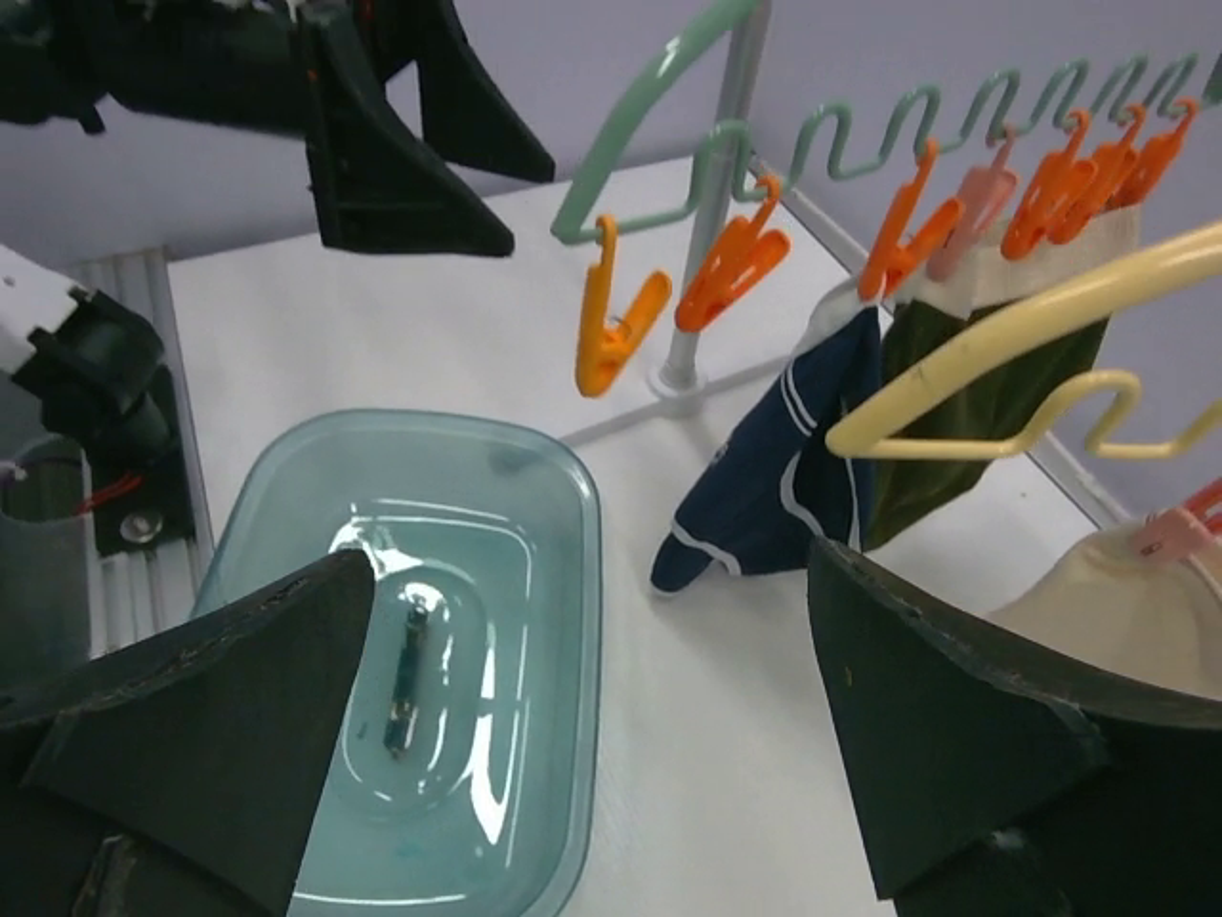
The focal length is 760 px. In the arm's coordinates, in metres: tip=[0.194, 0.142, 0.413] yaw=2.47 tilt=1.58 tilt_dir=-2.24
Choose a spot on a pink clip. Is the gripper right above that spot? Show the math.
Pink clip: at (986, 190)
Going straight down, the gripper lands at: (564, 897)
Gap right in the image ≈ 0.192 m
Gap up in the image ≈ 0.255 m
Image right, in the arm's axes = (cos(yaw), sin(yaw)) = (cos(2.47), sin(2.47)) = (-0.783, 0.622)
Image up, in the arm's axes = (-sin(yaw), cos(yaw)) = (-0.622, -0.783)
Move = gap right × image right + gap up × image up = 0.192 × (-0.783, 0.622) + 0.255 × (-0.622, -0.783) = (-0.309, -0.080) m
Target = tip + move = (0.194, 0.142) + (-0.309, -0.080) = (-0.115, 0.062) m
Distance to move = √((-0.309)² + (-0.080)²) = 0.319 m
Lined up (within 0.02 m)? 0.319 ≥ 0.02, so no
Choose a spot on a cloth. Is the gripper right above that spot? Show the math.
Cloth: at (745, 520)
Going straight down, the gripper lands at: (564, 897)
Gap right in the image ≈ 0.112 m
Gap up in the image ≈ 0.214 m
Image right, in the arm's axes = (cos(yaw), sin(yaw)) = (cos(2.47), sin(2.47)) = (-0.783, 0.622)
Image up, in the arm's axes = (-sin(yaw), cos(yaw)) = (-0.622, -0.783)
Move = gap right × image right + gap up × image up = 0.112 × (-0.783, 0.622) + 0.214 × (-0.622, -0.783) = (-0.221, -0.098) m
Target = tip + move = (0.194, 0.142) + (-0.221, -0.098) = (-0.027, 0.044) m
Distance to move = √((-0.221)² + (-0.098)²) = 0.242 m
Lined up (within 0.02 m)? 0.242 ≥ 0.02, so no
